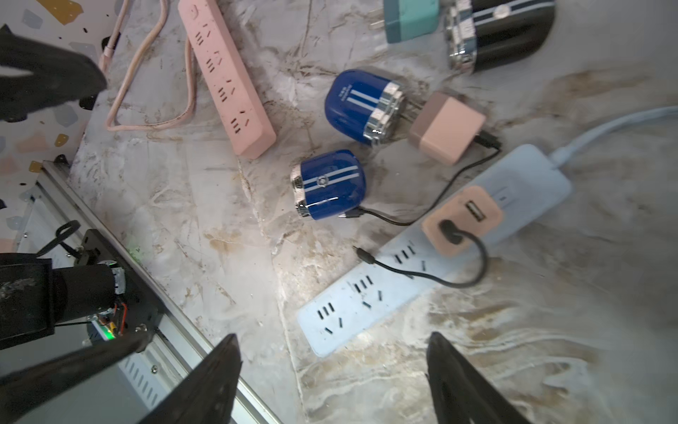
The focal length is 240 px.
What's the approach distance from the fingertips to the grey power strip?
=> 3.8 in
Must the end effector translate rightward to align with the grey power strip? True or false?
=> true
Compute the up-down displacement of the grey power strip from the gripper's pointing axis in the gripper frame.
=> up: 1.1 in
